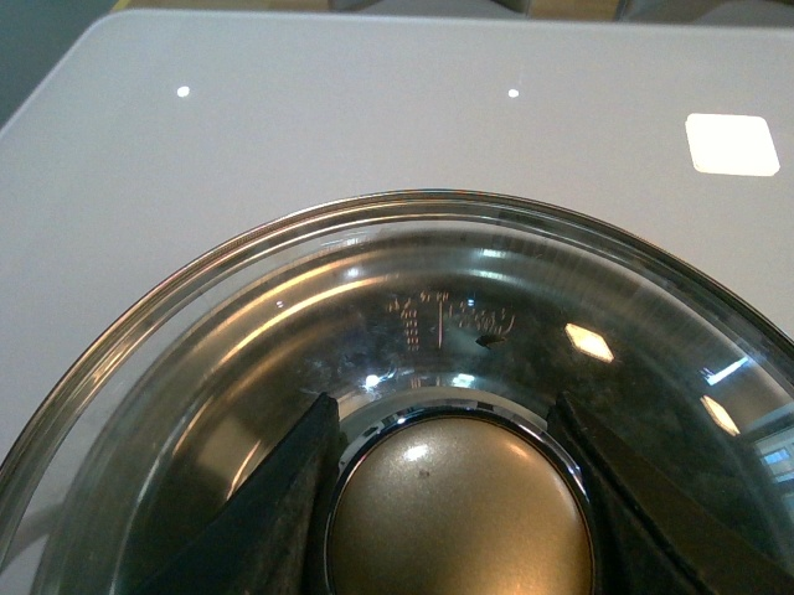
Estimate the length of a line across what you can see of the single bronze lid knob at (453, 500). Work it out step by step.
Real size: about 4.0 cm
Edge pixels: (333, 500), (588, 500)
Size in the image = 588 - 333 = 255 px
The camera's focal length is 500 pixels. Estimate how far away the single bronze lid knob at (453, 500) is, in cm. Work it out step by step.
Depth = focal length * real size / size in the image = 500 * 4.0 / 255 = 7.8 cm
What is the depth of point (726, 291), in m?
0.164
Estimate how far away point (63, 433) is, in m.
0.145
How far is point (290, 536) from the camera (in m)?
0.065
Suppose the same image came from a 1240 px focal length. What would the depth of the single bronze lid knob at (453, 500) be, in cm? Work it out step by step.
Depth = focal length * real size / size in the image = 1240 * 4.0 / 255 = 19.5 cm
